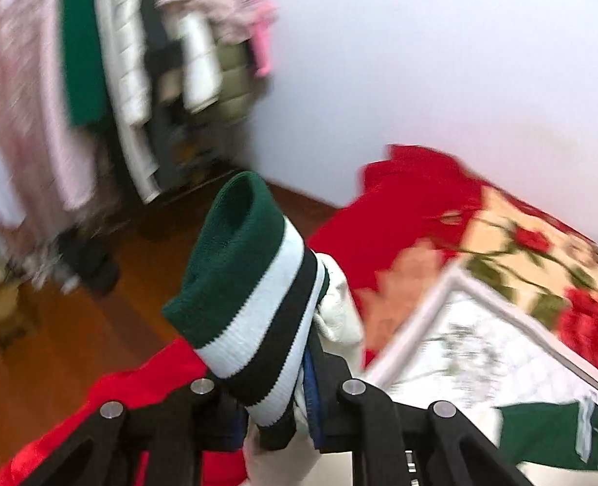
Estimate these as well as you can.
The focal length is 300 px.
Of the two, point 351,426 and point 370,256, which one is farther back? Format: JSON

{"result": "point 370,256"}

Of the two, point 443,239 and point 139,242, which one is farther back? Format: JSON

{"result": "point 139,242"}

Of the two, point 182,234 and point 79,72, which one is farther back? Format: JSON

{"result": "point 182,234"}

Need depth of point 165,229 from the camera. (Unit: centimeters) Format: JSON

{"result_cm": 131.2}

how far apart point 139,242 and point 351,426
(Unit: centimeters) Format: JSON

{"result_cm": 137.0}

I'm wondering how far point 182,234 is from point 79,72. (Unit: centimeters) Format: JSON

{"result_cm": 84.4}

